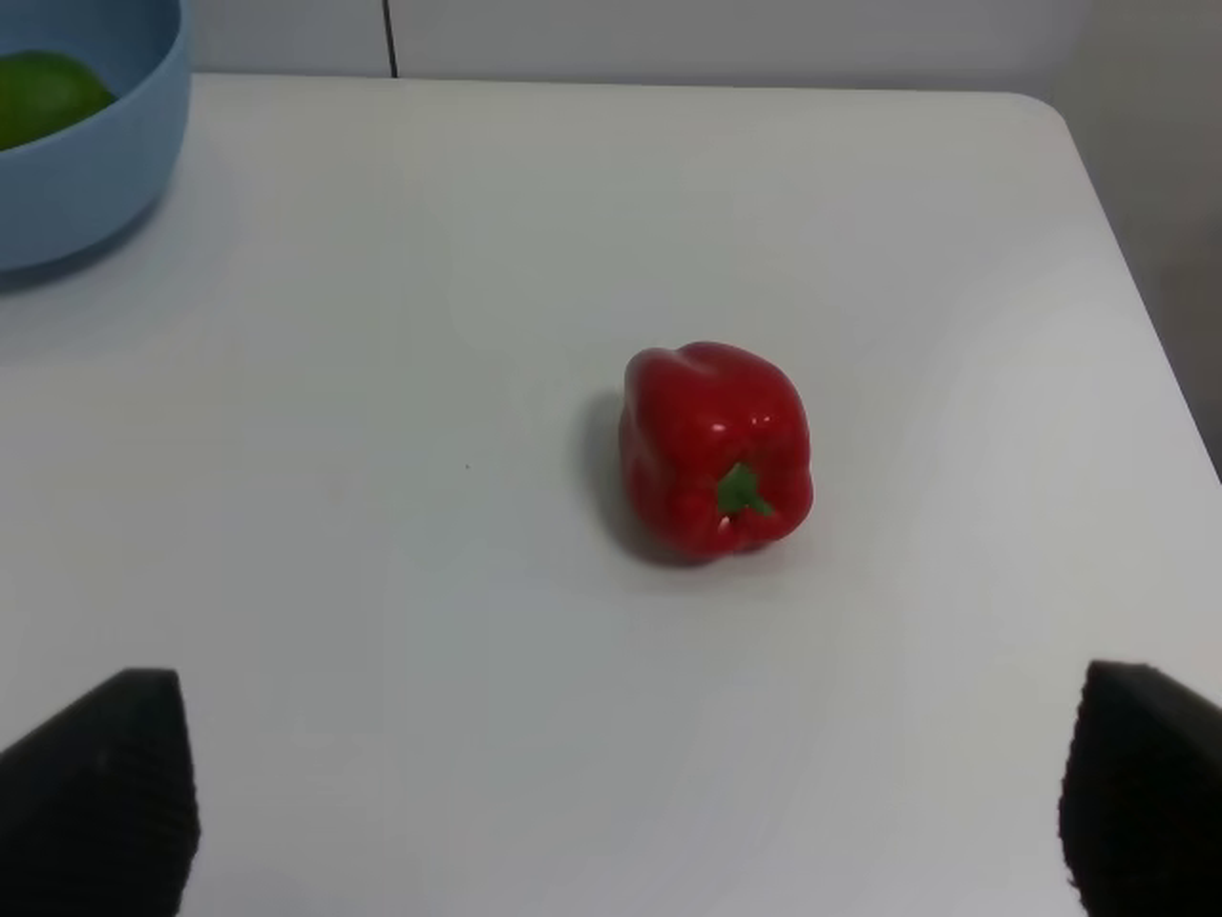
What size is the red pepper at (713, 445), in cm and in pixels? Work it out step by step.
True size ≈ 8.7 cm
Opposite edges: (698, 342), (730, 552)
Size in pixels = √((730 - 698)² + (552 - 342)²) = 212 px
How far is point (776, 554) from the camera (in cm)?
45.7
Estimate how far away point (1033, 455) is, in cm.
49.1
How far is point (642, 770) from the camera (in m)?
0.399
